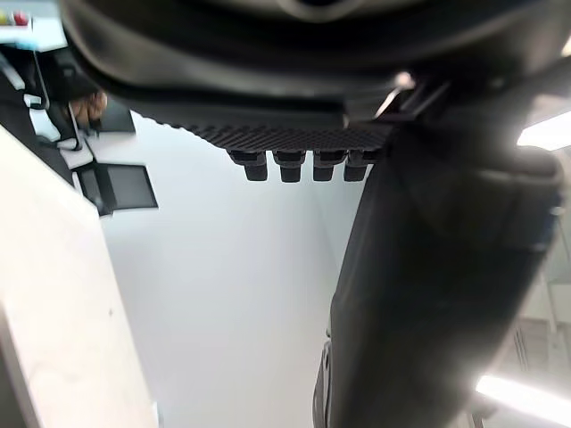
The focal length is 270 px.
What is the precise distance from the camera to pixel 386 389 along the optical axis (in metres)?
0.062

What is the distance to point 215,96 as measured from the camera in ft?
0.163

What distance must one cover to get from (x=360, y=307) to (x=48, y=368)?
0.528 meters

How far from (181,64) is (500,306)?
7.3 cm

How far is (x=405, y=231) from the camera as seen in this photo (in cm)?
5.2

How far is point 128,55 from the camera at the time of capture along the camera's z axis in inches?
1.74

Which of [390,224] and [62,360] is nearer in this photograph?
[390,224]

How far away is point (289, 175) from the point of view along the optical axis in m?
0.140

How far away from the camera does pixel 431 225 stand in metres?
0.050

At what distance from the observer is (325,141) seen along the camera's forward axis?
0.069 metres

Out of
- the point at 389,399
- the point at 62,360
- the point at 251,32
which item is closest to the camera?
the point at 251,32

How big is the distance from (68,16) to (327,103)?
0.044 metres

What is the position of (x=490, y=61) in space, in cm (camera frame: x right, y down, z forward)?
(3.0, -2.6, 4.2)

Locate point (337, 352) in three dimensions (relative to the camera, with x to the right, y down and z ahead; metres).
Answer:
(0.011, 0.033, 0.071)

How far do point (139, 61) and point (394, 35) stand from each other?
0.137 feet

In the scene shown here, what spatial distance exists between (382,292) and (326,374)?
0.136ft

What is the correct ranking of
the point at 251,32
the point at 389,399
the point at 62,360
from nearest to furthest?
the point at 251,32
the point at 389,399
the point at 62,360

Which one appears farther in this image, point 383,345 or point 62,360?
point 62,360

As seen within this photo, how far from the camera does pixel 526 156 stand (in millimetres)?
46

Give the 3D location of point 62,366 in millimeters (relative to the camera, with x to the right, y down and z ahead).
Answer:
(-385, 229, 427)

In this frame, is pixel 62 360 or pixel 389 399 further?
pixel 62 360

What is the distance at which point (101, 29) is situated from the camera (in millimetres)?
41

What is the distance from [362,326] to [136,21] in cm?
7.1
